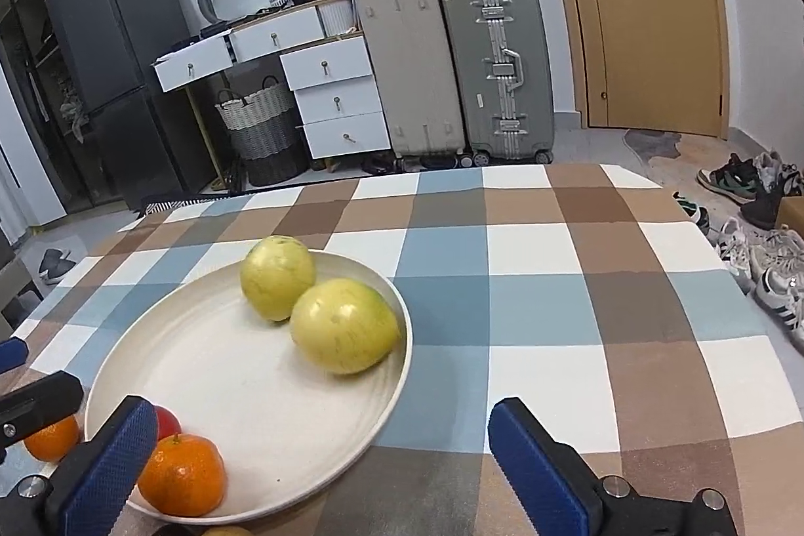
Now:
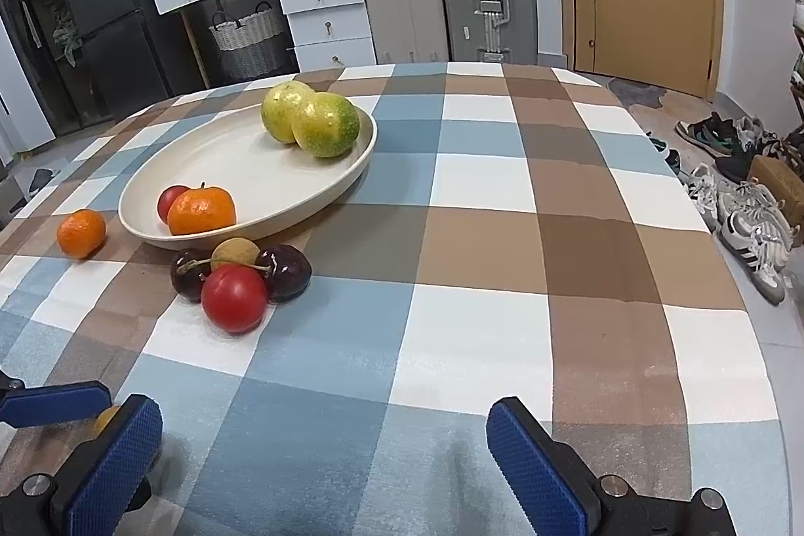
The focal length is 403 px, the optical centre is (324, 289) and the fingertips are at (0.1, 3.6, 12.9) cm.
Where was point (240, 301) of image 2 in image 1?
out of view
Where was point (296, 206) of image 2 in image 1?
[307, 485]
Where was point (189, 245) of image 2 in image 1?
[163, 523]
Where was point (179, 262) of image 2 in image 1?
out of view
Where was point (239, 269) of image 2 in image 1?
out of view
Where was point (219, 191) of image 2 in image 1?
[202, 446]
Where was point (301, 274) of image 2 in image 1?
out of view
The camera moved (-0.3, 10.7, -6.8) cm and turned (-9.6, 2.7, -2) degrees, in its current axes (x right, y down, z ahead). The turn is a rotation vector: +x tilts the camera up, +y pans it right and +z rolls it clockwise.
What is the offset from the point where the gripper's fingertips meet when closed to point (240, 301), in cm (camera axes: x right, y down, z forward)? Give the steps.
Match in image 1: out of view, so can't triangulate
Estimated depth ≈ 19.6 cm
Right of the camera = (x - centre x) × depth / focal length = (240 - 324) × 19.6 / 403 = -4.1 cm
Down from the camera = (y - centre y) × depth / focal length = (301 - 289) × 19.6 / 403 = 0.6 cm
Offset = (right, down, depth) - fingertips = (-4.1, 0.6, 19.6) - (0.1, 3.6, 12.9) = (-4.2, -3.0, 6.7) cm
If I closed now, would that point be between the fingertips? no
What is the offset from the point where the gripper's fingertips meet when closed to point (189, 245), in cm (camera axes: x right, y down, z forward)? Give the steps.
Match in image 1: (163, 523)
Lens distortion: too large to triangulate
Estimated depth ≈ 23.7 cm
Right of the camera ≈ -8.2 cm
Down from the camera ≈ -2.7 cm
Offset = (right, down, depth) - fingertips = (-8.2, -2.7, 23.7) - (0.1, 3.6, 12.9) = (-8.3, -6.3, 10.8) cm
If I closed now, would that point be between the fingertips? no
